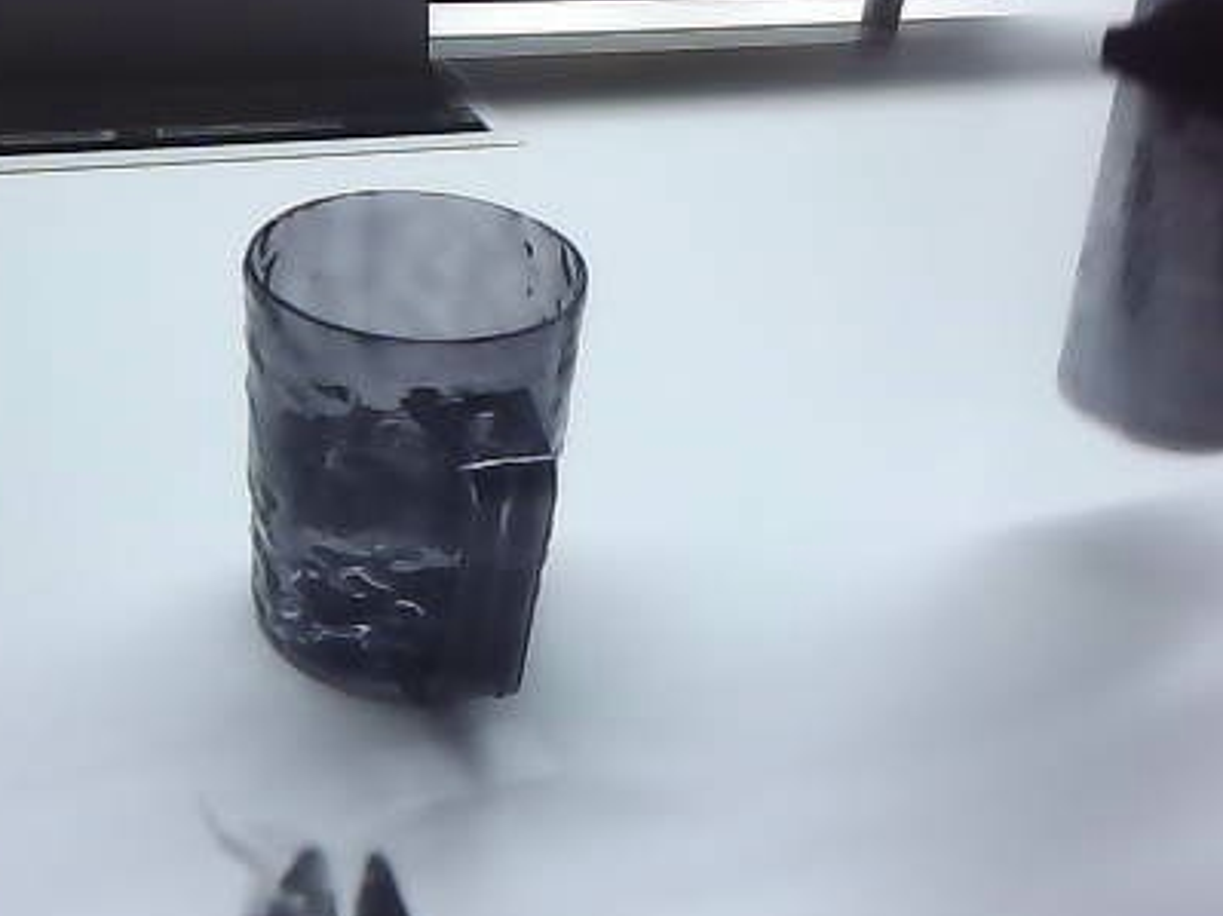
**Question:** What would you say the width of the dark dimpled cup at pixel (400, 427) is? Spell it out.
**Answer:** Seventy millimetres.

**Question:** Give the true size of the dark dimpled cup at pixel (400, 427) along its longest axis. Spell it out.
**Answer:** One hundred twenty-two millimetres.

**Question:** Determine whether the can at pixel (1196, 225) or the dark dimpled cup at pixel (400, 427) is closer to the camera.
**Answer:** The dark dimpled cup.

